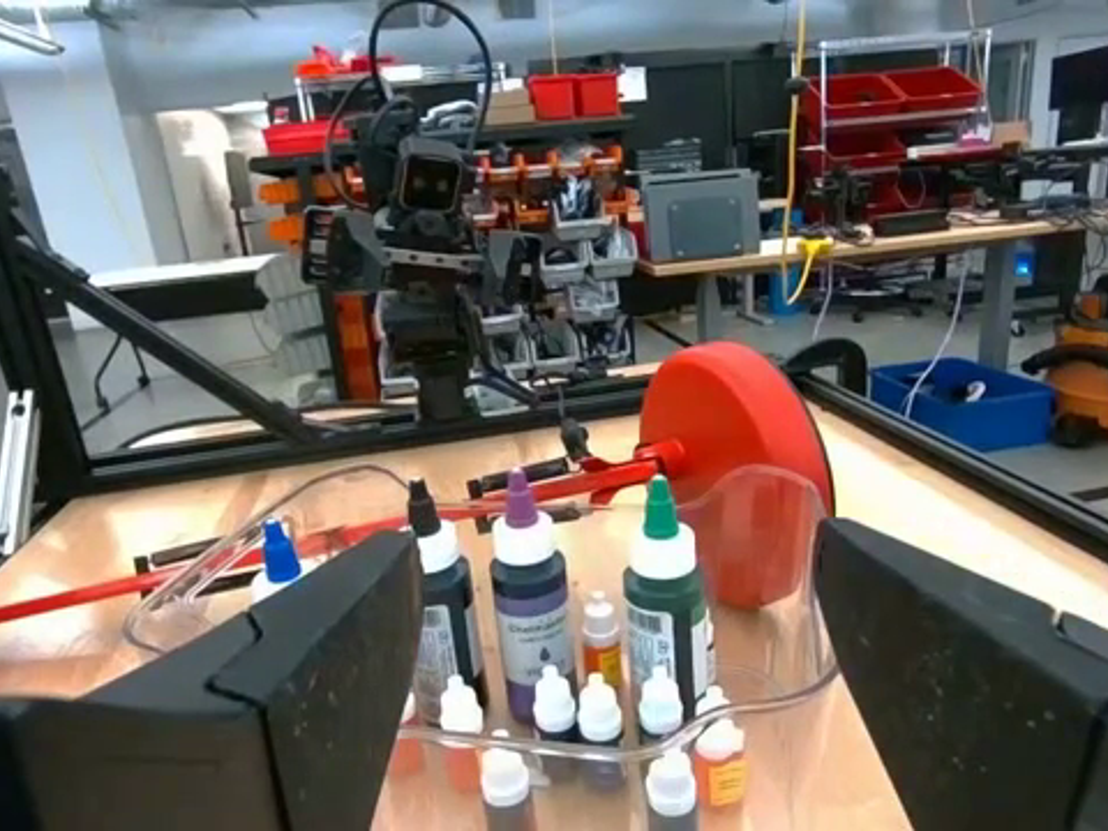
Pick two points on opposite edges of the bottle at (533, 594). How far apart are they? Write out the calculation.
True span ≈ 3.2 cm
Edge pixels: (495, 598), (567, 592)
Span in the image = √((567 - 495)² + (598 - 592)²) = 72 px
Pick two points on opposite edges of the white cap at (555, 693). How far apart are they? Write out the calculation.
True span ≈ 2.7 cm
Edge pixels: (555, 665), (555, 732)
Span in the image = 732 - 665 = 67 px
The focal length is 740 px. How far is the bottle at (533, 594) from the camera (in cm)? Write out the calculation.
Distance = focal length · true span / span in the image = 740 · 3.2 / 72 = 32.9 cm
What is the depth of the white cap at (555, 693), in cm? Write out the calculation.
Distance = focal length · true span / span in the image = 740 · 2.7 / 67 = 29.8 cm
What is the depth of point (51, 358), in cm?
67.6
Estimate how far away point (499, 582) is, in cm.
33.3
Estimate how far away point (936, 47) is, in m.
4.906
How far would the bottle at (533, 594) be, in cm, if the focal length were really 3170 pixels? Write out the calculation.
Distance = focal length · true span / span in the image = 3170 · 3.2 / 72 = 140.9 cm
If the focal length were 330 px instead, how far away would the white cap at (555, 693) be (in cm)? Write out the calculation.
Distance = focal length · true span / span in the image = 330 · 2.7 / 67 = 13.3 cm
